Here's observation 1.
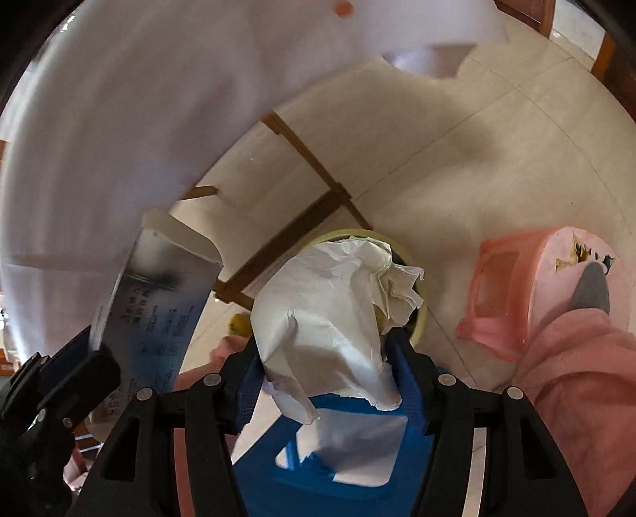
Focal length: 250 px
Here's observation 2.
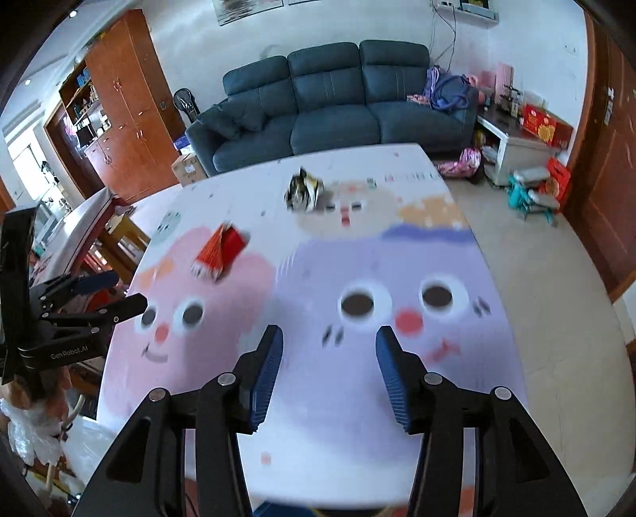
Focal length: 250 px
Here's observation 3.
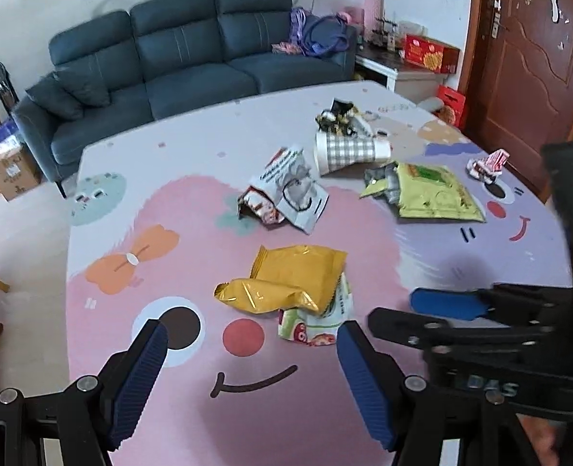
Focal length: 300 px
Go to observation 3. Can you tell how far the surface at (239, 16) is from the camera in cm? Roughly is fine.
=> The image puts the surface at (239, 16) at a depth of 197 centimeters.
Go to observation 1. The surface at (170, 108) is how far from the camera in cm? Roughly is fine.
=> Along the camera's viewing axis, the surface at (170, 108) is 11 centimeters out.
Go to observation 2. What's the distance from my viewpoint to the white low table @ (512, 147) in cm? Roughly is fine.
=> In camera coordinates, the white low table @ (512, 147) has a depth of 131 centimeters.
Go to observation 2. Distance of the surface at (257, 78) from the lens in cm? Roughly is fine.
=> The surface at (257, 78) appears at a camera distance of 181 centimeters.
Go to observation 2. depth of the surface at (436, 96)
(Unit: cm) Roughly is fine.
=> In camera coordinates, the surface at (436, 96) has a depth of 161 centimeters.
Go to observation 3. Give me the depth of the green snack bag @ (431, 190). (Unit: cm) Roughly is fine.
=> The green snack bag @ (431, 190) sits 35 centimeters from the camera.
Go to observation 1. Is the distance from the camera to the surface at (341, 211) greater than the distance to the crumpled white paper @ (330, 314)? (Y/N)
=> Y
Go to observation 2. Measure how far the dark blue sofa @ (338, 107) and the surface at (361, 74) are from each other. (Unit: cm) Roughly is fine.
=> Between the dark blue sofa @ (338, 107) and the surface at (361, 74), the distance is 45 centimeters.
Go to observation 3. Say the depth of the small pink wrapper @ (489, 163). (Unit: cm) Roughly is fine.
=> The camera depth at the small pink wrapper @ (489, 163) is 42 centimeters.
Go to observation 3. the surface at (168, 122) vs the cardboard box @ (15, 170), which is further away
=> Given the surface at (168, 122) and the cardboard box @ (15, 170), the farther one from the lens is the cardboard box @ (15, 170).
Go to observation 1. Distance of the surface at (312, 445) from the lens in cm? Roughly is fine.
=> Relative to the camera, the surface at (312, 445) sits at a depth of 76 centimeters.
